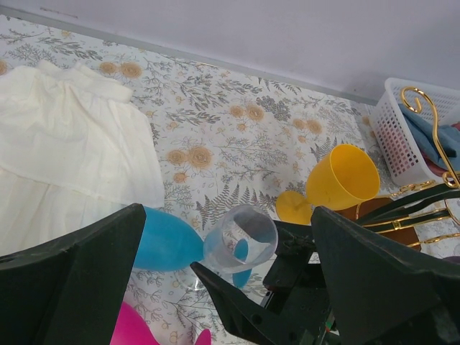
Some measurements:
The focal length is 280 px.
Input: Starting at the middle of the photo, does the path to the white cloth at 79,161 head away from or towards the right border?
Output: Away from.
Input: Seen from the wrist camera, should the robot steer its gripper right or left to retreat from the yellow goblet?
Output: Left.
